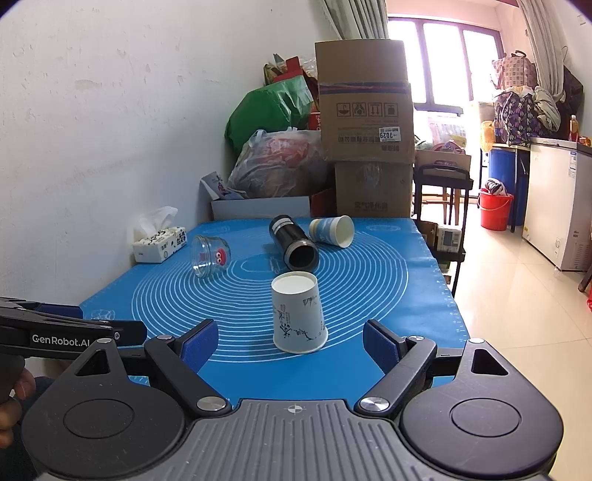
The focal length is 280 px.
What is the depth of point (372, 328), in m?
0.128
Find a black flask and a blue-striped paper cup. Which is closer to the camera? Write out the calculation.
Black flask: at (293, 242), depth ≈ 48.2 cm
Blue-striped paper cup: at (332, 230), depth ≈ 58.3 cm
Depths: 48.2 < 58.3
Closer to the camera: black flask
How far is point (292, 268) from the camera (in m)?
0.486
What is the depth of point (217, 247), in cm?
50.2
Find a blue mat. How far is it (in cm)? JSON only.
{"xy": [258, 296], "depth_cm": 44.6}
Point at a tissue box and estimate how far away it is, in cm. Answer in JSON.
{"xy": [159, 242], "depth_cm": 60.2}
